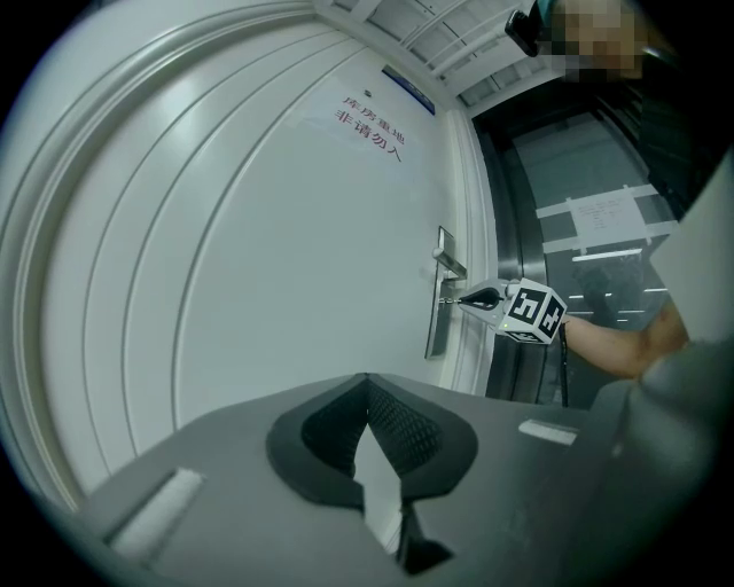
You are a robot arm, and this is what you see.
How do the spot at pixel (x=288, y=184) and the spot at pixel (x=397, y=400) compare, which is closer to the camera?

The spot at pixel (x=397, y=400).

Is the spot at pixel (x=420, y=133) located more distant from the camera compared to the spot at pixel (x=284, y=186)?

Yes.

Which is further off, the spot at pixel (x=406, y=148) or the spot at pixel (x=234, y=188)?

The spot at pixel (x=406, y=148).

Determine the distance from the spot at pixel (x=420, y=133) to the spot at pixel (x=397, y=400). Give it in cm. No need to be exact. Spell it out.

Sixty-nine centimetres.

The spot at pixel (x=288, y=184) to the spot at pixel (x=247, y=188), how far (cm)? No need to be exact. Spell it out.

Six centimetres.

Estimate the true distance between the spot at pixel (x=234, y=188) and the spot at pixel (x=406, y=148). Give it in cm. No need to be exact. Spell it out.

Forty-three centimetres.

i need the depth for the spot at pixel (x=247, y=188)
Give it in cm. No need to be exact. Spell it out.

Twenty centimetres.

